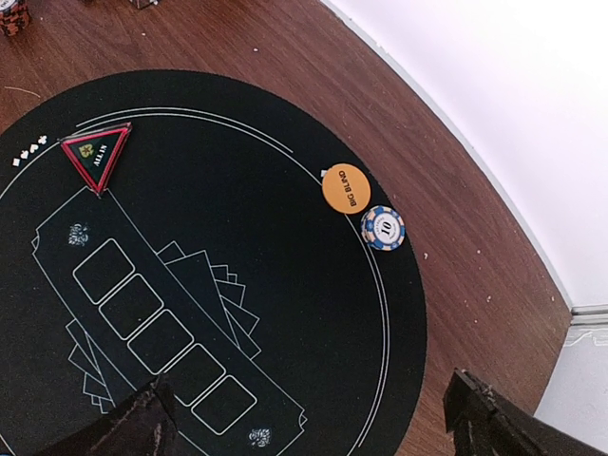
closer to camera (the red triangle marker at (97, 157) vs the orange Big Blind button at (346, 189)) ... The red triangle marker
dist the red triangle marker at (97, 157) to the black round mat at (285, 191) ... 167 mm
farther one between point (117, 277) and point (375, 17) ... Point (375, 17)
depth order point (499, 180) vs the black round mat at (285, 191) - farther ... Point (499, 180)
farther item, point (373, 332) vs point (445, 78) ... Point (445, 78)
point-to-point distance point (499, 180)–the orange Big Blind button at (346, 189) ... 263 mm
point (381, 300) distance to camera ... 288 mm
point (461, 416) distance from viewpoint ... 81 mm
